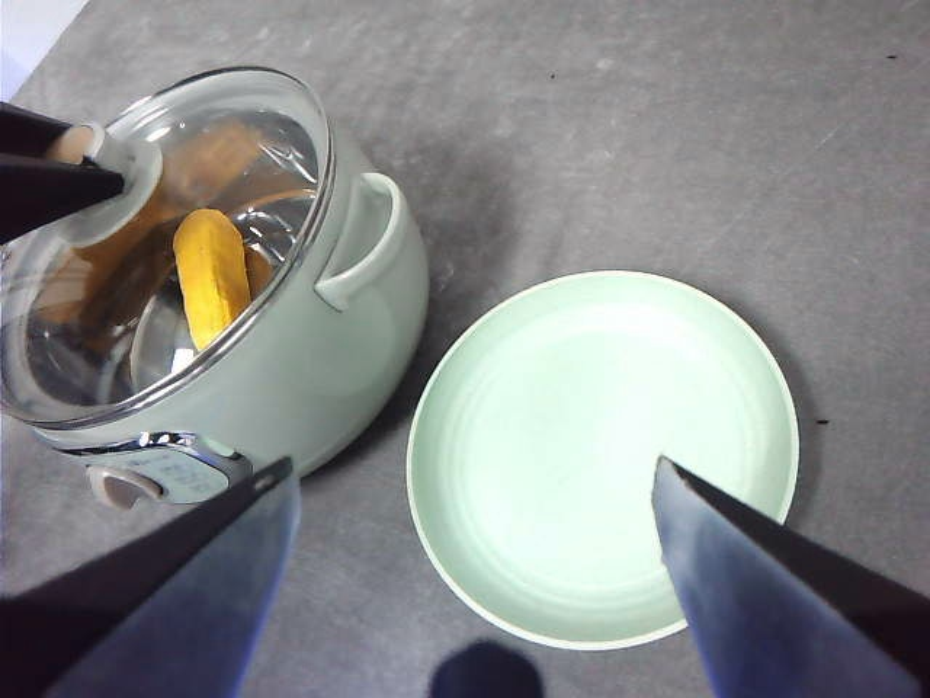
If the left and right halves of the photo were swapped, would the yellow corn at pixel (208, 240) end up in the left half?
no

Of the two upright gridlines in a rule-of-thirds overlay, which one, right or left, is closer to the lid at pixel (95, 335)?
left

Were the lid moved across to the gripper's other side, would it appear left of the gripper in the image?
no

